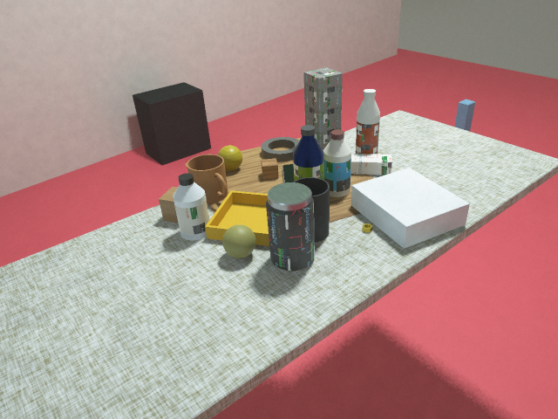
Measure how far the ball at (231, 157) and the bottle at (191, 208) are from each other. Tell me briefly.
Close to 29.6 cm.
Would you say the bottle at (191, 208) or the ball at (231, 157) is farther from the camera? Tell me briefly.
The ball, by depth.
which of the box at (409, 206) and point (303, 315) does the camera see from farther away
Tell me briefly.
The box at (409, 206) is more distant.
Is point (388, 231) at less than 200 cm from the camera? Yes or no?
Yes.
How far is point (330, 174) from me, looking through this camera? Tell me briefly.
Roughly 104.3 cm from the viewpoint.
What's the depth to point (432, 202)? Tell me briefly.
Looks like 92.4 cm.
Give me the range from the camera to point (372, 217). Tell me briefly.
About 96.2 cm from the camera.
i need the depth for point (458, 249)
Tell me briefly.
234.0 cm, roughly.
